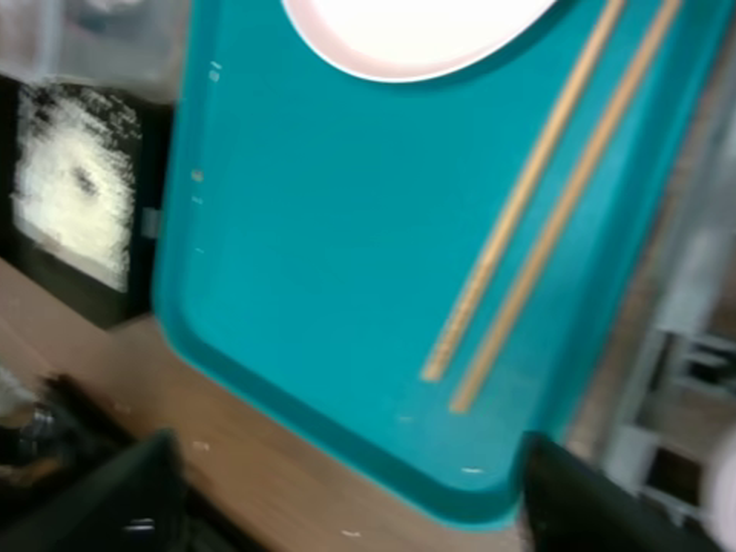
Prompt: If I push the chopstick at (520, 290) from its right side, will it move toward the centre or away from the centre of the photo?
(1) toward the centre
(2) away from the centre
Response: 1

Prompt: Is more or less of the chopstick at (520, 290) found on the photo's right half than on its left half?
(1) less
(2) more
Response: 2

